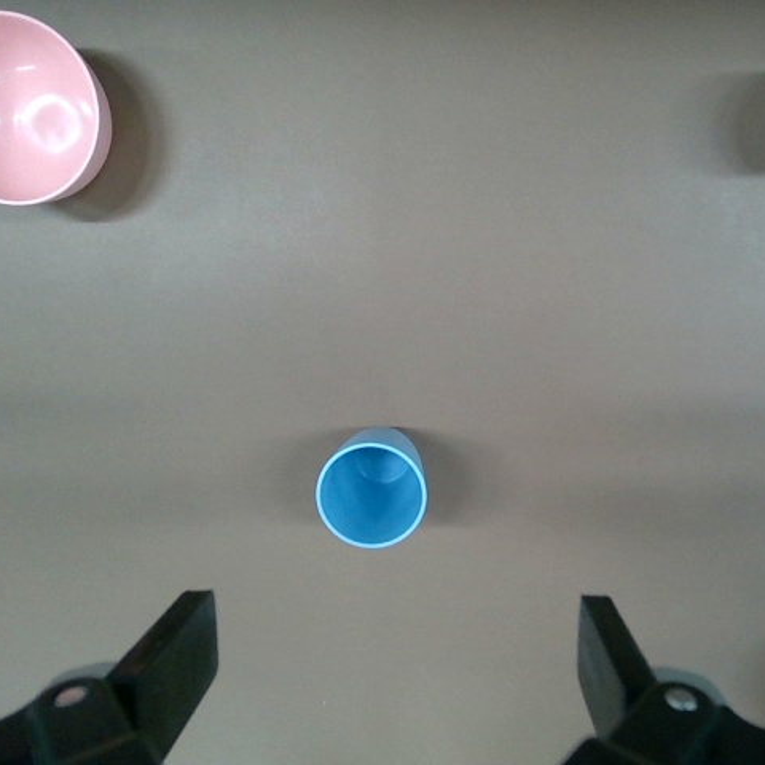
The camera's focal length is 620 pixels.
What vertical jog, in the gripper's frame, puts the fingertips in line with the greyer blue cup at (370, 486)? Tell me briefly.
It's 71 mm down in the gripper's frame.
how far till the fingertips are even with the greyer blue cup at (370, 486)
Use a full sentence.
The greyer blue cup at (370, 486) lies ahead of the gripper tips, along the gripper axis, by 365 mm.
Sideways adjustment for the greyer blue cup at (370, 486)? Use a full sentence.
The left/right gap between the gripper fingers and the greyer blue cup at (370, 486) measures 49 mm left.
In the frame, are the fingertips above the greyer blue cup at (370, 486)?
No.
